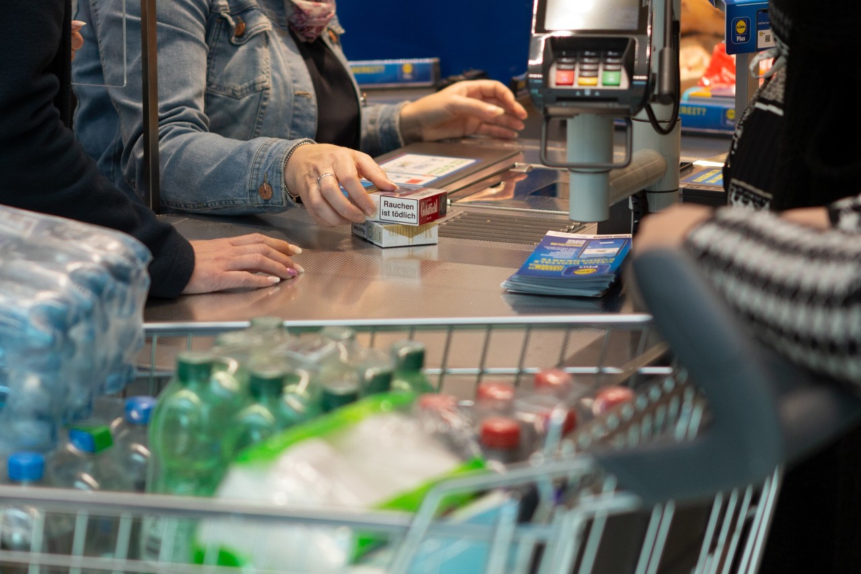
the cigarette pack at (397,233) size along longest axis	0.1 metres
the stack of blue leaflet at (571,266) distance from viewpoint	1.5 metres
